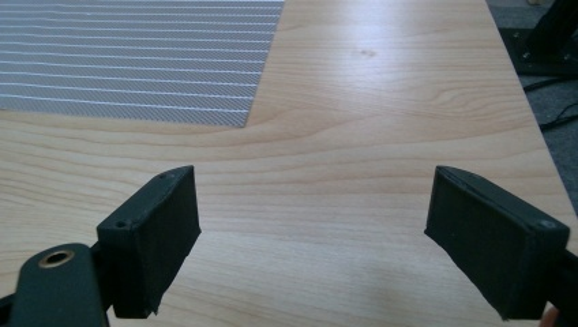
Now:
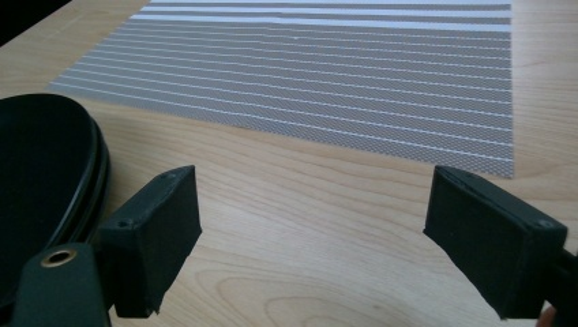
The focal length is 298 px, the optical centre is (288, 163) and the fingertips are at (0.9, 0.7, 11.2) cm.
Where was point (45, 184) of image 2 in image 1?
out of view
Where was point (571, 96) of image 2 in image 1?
[312, 52]
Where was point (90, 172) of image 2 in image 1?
out of view
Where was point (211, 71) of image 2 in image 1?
out of view
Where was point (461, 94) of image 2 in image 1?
[226, 57]
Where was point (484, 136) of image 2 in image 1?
[232, 93]
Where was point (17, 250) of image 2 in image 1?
out of view
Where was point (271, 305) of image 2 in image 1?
out of view
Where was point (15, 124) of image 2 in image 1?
out of view
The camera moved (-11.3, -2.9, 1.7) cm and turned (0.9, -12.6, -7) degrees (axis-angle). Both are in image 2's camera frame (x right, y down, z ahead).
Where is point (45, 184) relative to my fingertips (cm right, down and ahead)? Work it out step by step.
Match in image 1: out of view, so can't triangulate
Depth: about 18.4 cm
Right of the camera: about -15.2 cm
Down from the camera: about 1.3 cm
From the fingertips = (right, down, depth) - fingertips = (-15.2, 1.3, 18.4) - (0.9, 0.7, 11.2) = (-16.1, 0.6, 7.2) cm
Between the fingers? no
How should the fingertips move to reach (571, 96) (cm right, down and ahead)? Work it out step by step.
Match in image 1: (312, 52)
Lens distortion: small
Without the rotation = (312, 52) rotated by (-0.9, 12.6, 7) degrees = (394, 60)
Parallax in x = 394 - 571 = -177 px
Pixels from centre = 394 - 288 = 106 px
Depth = (focal length * move right - pixels from centre * move ahead) / parallax = (298 * (-11.3) - 106 * 1.7) / (-177) = (-3367.4 - 180.2) / (-177) = -3547.6 / (-177) = 20.0 cm
Right of the camera: about 19.2 cm
Down from the camera: about -4.6 cm
From the fingertips = (right, down, depth) - fingertips = (19.2, -4.6, 20.0) - (0.9, 0.7, 11.2) = (18.3, -5.3, 8.8) cm
Between the fingers? no
